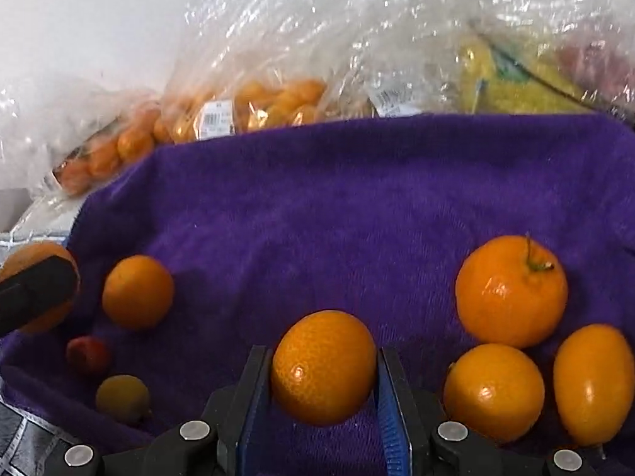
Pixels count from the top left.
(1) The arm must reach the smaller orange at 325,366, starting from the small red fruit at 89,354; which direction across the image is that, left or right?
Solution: Right.
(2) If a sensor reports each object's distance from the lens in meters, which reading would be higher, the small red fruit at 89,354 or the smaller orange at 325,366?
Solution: The small red fruit.
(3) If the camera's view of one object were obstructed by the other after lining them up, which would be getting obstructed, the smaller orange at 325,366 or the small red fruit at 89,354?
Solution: The small red fruit.
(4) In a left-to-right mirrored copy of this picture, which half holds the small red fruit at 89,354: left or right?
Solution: Right.
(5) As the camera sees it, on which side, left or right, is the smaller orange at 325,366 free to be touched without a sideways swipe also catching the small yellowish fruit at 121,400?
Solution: Right.
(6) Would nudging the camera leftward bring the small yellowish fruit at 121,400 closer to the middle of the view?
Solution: Yes.
